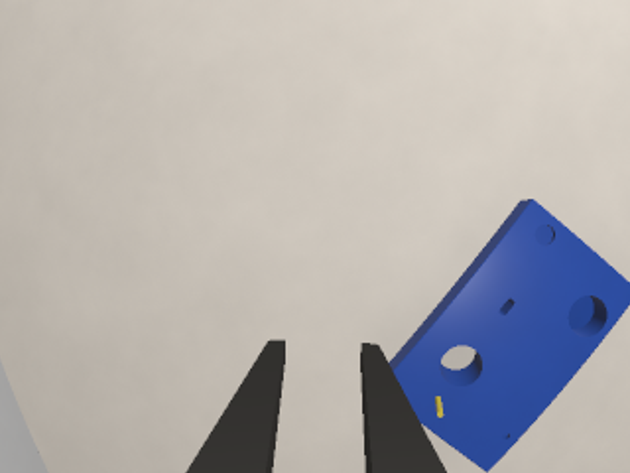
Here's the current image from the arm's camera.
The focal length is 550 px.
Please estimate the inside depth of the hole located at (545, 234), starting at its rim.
0.006 metres
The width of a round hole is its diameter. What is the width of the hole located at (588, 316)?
0.030 metres
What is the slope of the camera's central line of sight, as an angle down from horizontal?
80 deg
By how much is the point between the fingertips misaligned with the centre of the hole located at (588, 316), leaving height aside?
0.152 metres
